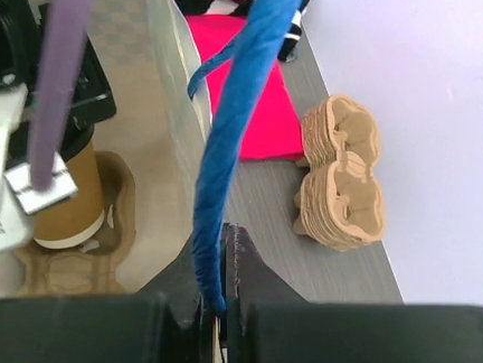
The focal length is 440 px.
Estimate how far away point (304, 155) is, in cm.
63.6
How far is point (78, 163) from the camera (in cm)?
31.0
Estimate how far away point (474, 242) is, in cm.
63.0
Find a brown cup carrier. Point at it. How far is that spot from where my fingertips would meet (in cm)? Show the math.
Where the fingertips would meet: pixel (223, 237), depth ≈ 14.9 cm
Brown cup carrier: pixel (358, 226), depth ≈ 59.8 cm
Forward = object depth − fingertip depth = 59.8 − 14.9 = 44.9 cm
Right of the fingertips ≈ 17.5 cm
Down from the fingertips ≈ 4.0 cm
Straight-line distance = √(forward² + right² + down²) = √(44.9² + 17.5² + 4.0²) = 48.4 cm
